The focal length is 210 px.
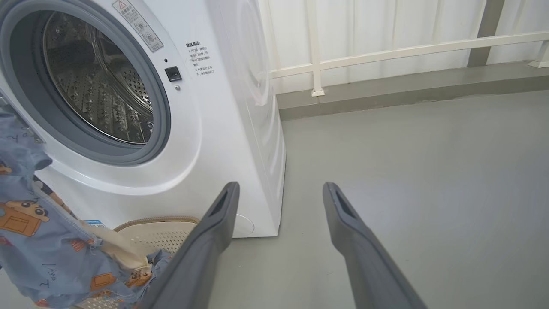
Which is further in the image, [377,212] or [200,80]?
[377,212]

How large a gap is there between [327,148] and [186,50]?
2.265 feet

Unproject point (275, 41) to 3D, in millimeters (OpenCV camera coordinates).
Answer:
(3, -587, 1095)

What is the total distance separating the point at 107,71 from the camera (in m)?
0.620

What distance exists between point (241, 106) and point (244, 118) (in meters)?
0.023

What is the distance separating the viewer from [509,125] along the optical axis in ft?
2.481

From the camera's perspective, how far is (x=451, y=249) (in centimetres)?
46.7

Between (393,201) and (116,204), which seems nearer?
(116,204)

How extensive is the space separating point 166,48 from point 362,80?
1.188m

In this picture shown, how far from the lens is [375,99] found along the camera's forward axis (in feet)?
3.415

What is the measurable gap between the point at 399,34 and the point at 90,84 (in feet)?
4.340

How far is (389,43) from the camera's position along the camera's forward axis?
1087 millimetres

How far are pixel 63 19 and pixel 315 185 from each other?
78.1 cm

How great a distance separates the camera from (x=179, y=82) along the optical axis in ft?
1.174

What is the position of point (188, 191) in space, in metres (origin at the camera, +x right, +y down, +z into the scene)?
(-0.199, 0.087, 0.488)

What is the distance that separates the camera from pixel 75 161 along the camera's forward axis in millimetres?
487

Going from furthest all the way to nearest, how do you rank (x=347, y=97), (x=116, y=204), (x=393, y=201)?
(x=347, y=97), (x=393, y=201), (x=116, y=204)

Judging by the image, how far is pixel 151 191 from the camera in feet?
1.661

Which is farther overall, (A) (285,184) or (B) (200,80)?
(A) (285,184)

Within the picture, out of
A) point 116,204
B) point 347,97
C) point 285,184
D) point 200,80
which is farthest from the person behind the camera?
point 347,97

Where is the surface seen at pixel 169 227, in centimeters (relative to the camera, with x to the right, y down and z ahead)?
(-27.8, 19.4, 55.2)

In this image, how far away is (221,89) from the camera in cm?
34.2

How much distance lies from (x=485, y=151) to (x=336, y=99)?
24.33 inches
